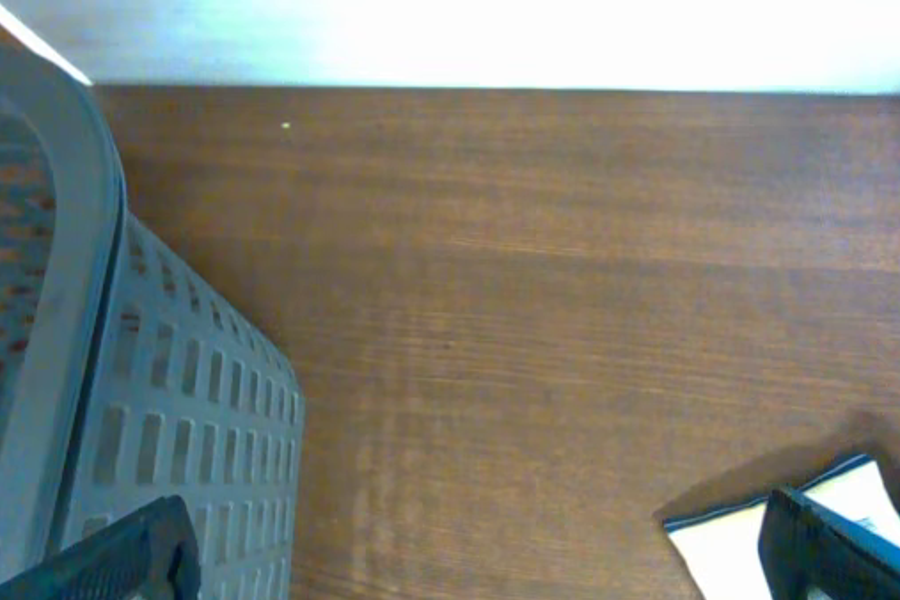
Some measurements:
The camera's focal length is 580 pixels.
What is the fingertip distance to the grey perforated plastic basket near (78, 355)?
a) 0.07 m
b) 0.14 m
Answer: b
